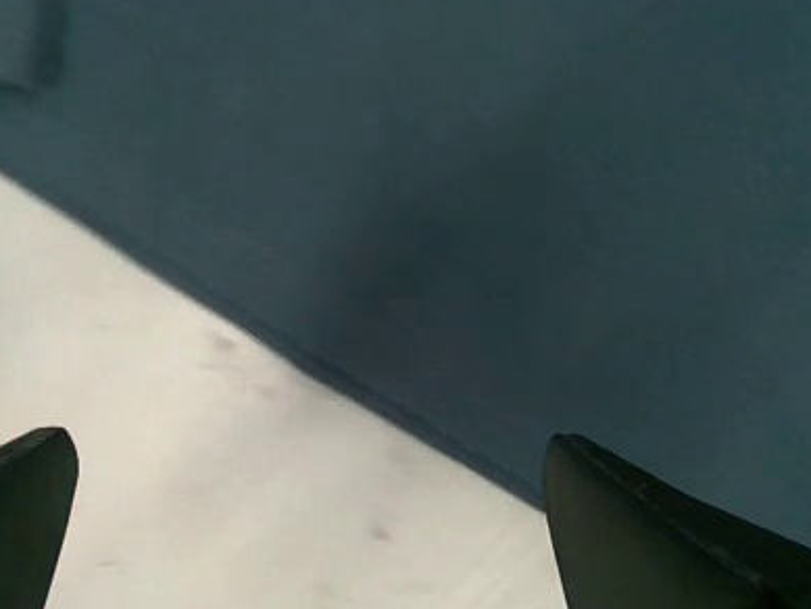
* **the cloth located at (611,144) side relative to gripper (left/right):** right
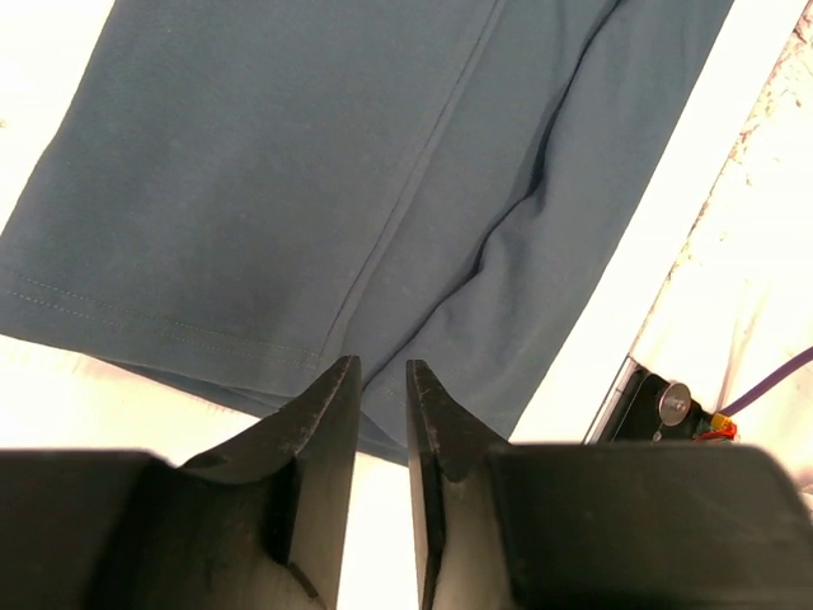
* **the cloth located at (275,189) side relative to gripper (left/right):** left
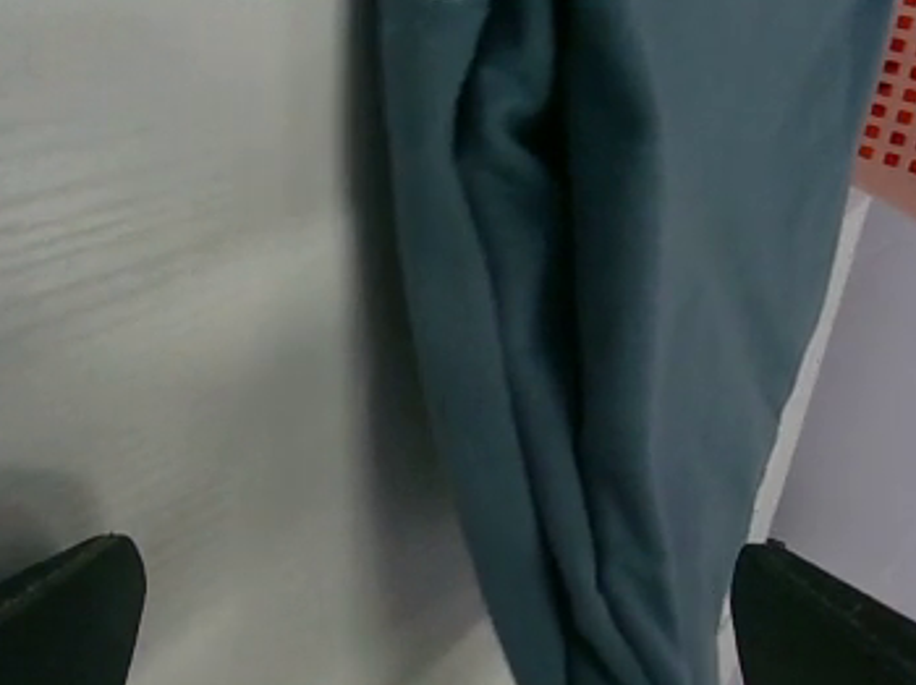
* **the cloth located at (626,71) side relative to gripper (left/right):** right
